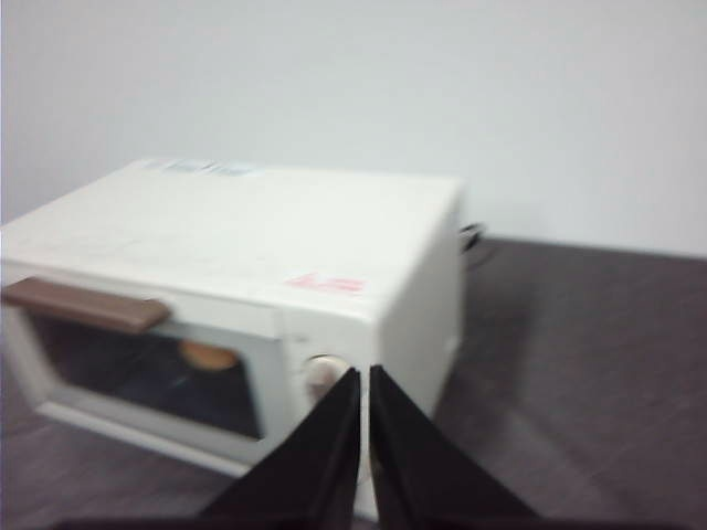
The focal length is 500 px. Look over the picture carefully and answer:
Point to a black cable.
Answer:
(473, 233)

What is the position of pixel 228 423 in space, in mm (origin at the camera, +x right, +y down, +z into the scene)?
(-103, 122, 382)

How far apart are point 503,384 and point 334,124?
0.46 meters

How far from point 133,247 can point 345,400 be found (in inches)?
12.08

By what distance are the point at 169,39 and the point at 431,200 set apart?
0.59 meters

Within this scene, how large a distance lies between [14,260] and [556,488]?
449 millimetres

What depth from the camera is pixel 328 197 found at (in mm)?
412

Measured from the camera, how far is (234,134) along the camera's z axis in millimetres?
813

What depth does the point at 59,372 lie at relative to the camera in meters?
0.46

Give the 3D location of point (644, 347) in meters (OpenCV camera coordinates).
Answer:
(0.295, 0.088, 0.524)

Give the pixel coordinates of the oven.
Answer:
(238, 298)

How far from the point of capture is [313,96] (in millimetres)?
739

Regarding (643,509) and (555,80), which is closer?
(643,509)

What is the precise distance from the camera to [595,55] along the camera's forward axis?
1.958ft

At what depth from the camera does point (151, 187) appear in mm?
465

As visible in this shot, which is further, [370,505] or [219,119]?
[219,119]

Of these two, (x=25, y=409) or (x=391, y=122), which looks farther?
(x=391, y=122)

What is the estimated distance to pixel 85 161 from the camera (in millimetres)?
954

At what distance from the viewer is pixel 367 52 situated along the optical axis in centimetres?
68.3

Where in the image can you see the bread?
[207,356]
